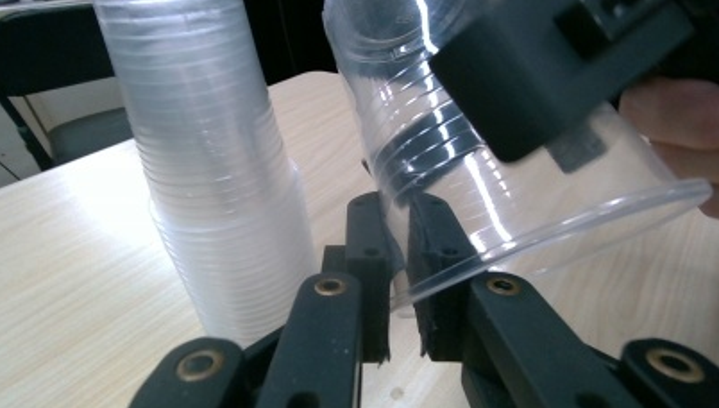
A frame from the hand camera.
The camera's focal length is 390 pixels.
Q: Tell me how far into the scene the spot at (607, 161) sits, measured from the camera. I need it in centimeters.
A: approx. 7 centimeters
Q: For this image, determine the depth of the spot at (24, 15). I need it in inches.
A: approx. 33 inches
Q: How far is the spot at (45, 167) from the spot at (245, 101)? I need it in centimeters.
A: approx. 110 centimeters
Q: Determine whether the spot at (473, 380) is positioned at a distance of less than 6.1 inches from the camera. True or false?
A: true
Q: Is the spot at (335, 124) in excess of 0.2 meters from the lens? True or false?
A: true
